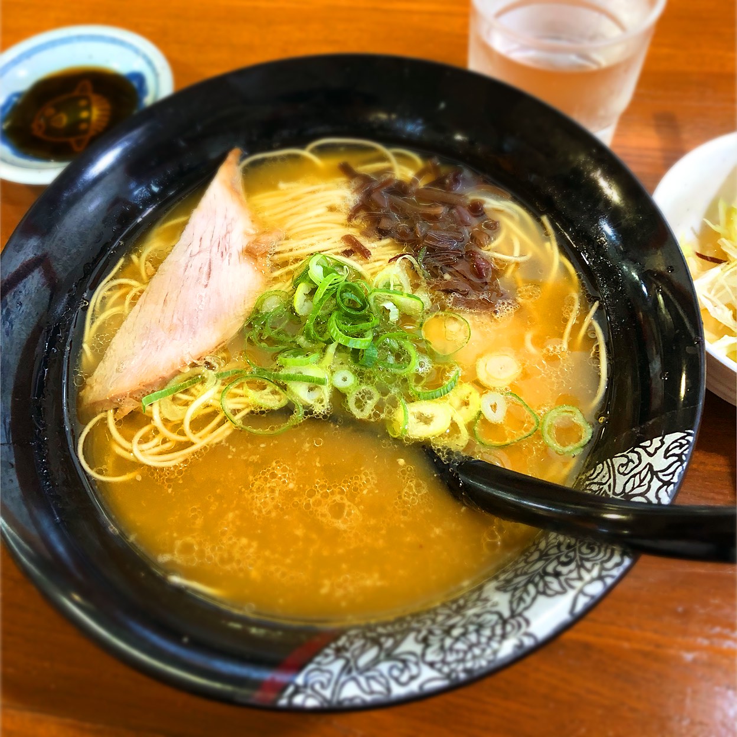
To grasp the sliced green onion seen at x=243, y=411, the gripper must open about 17mm.
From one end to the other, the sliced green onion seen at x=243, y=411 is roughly 25mm.
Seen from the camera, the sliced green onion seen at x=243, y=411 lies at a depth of 247mm.
